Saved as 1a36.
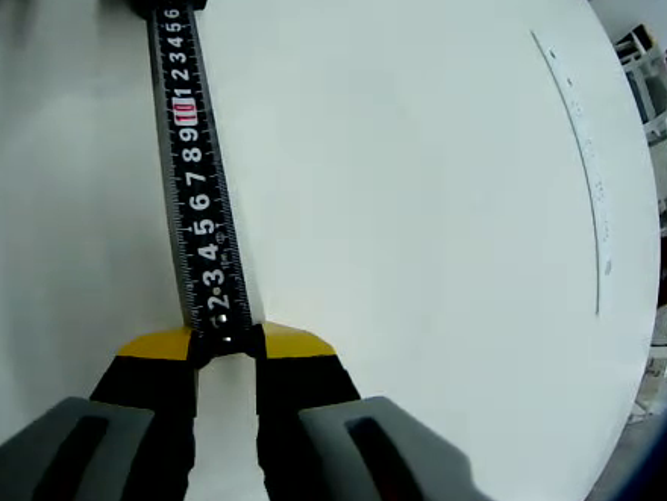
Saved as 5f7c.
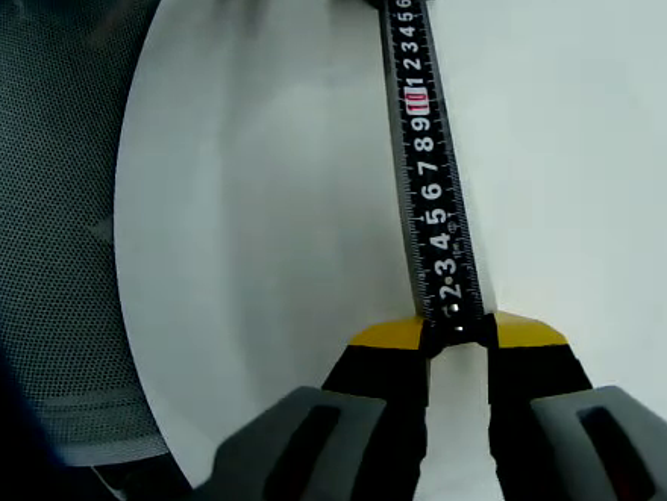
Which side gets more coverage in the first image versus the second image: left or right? Right
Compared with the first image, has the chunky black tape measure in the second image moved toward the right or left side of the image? Right
